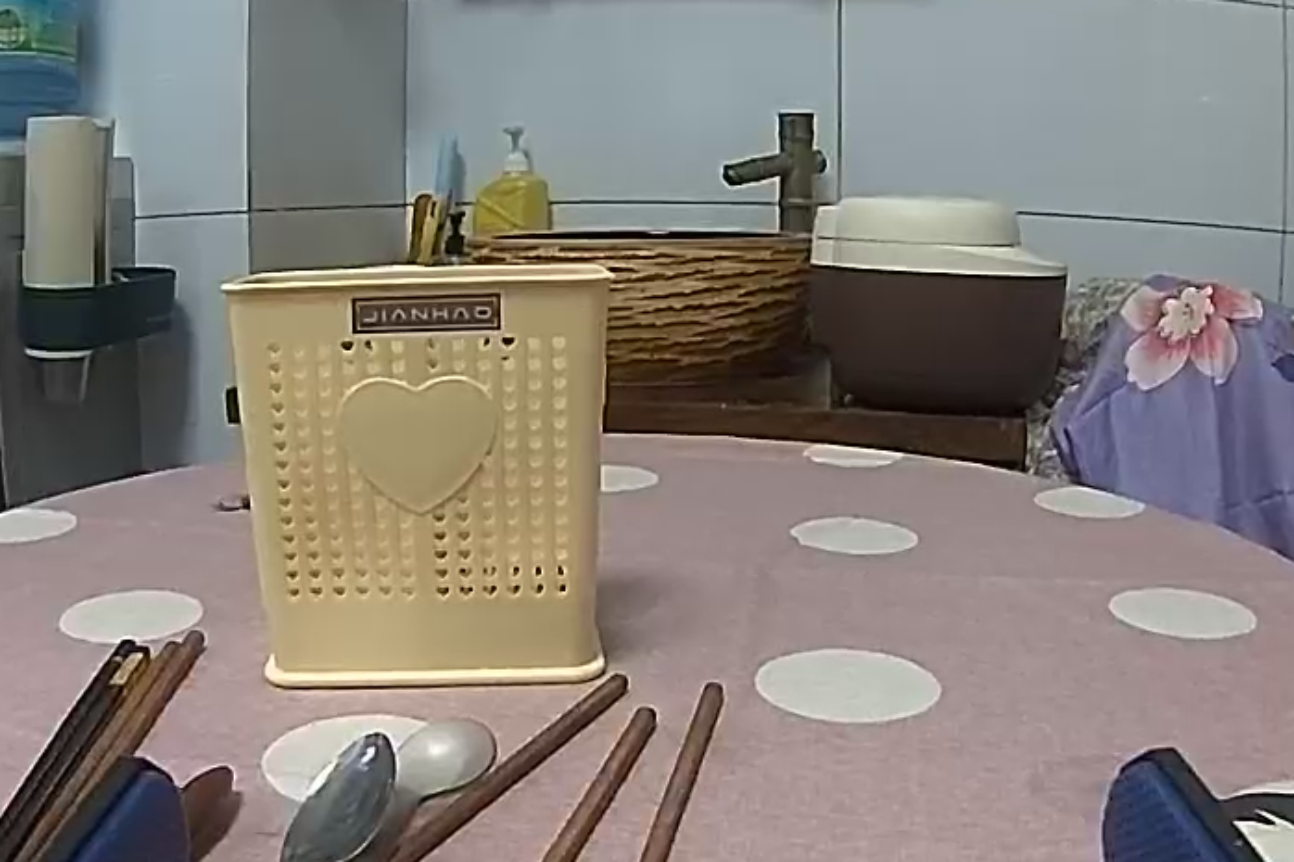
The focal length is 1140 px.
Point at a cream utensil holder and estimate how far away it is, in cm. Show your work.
Pixel: (418, 416)
Edges: (248, 480), (596, 471)
Size in pixels = sqrt((596 - 248)**2 + (480 - 471)**2) = 348 px
Physical size ~ 12.9 cm
Distance from the camera = focal length * physical size / size in pixels = 1140 * 12.9 / 348 = 42.3 cm
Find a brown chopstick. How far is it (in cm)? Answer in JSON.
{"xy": [634, 733], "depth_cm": 37.9}
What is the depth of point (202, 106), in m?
1.152
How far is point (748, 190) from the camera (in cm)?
143.9
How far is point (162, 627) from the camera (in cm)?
48.0
